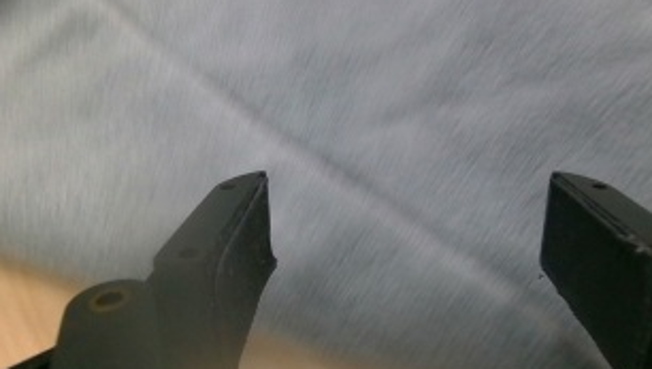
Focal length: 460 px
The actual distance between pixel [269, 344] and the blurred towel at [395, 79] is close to 10.0 centimetres.
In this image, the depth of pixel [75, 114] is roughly 20.2 centimetres.
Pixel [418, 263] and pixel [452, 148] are 4.1 centimetres apart.
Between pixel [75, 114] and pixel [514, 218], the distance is 17.9 centimetres.
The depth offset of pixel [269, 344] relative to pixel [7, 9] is -10.3 centimetres.
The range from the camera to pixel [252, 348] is 14.2 centimetres.
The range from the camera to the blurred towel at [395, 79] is 16.9 centimetres.
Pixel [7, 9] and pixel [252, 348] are 22.1 centimetres apart.
